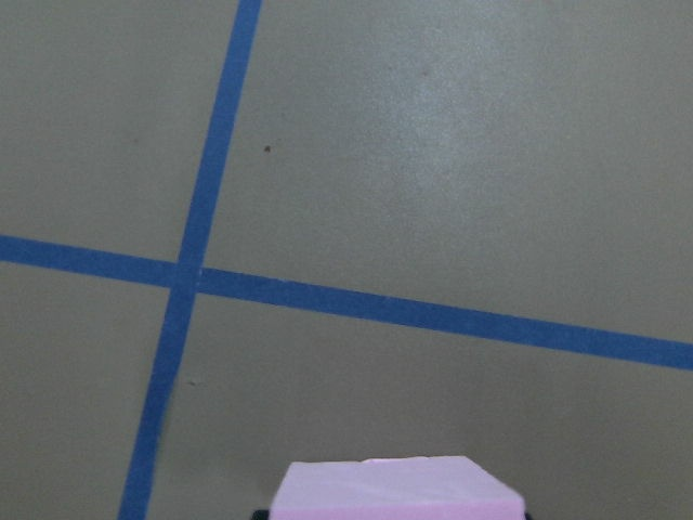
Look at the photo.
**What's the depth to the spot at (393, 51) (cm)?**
21.3 cm

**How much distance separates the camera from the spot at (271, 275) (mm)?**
194 mm

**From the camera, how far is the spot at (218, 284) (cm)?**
19.3 cm

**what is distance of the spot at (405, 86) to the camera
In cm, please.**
21.0 cm

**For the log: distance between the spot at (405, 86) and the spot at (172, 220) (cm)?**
11.1 cm

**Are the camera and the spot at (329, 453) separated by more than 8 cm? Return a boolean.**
True

